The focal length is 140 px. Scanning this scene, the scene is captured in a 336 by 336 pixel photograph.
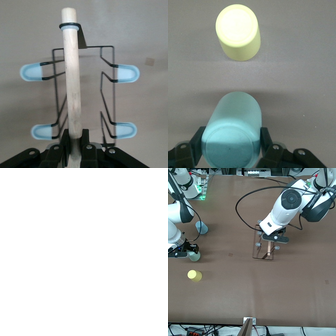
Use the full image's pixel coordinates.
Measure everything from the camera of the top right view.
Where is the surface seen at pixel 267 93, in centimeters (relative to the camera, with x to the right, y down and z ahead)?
(3.0, 1.9, 26.5)

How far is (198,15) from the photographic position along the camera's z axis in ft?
0.834

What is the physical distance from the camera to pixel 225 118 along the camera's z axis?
4.85 inches

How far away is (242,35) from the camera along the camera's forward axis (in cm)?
17.7

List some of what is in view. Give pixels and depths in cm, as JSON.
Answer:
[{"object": "cup", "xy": [232, 140], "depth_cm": 12.0}]

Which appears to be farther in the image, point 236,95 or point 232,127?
point 236,95

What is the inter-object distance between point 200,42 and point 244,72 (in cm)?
10.4

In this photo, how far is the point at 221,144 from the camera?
0.121 m

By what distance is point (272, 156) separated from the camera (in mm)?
102

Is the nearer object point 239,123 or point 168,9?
point 239,123

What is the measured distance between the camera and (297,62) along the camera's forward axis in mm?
262

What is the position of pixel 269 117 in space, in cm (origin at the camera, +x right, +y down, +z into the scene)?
(3.4, 6.5, 26.7)

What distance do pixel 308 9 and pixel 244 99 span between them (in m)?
0.212

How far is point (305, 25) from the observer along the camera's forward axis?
25.9 centimetres

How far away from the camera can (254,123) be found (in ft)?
0.443

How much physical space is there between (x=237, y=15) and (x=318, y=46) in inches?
6.59

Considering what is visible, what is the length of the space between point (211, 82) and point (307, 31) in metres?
0.206

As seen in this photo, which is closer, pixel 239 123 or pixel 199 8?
pixel 239 123
